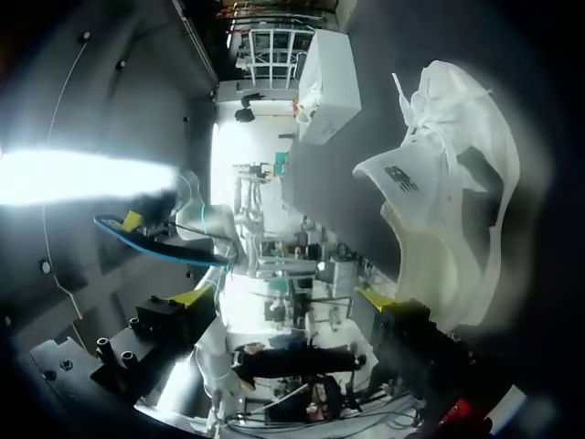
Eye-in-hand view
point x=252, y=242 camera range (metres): 2.0
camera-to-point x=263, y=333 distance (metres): 4.4
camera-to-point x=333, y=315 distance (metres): 2.7
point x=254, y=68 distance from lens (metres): 3.4
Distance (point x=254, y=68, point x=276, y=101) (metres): 1.2
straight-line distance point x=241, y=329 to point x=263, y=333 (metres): 0.6
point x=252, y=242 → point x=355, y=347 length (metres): 1.8
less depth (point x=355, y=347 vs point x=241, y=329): point x=355, y=347
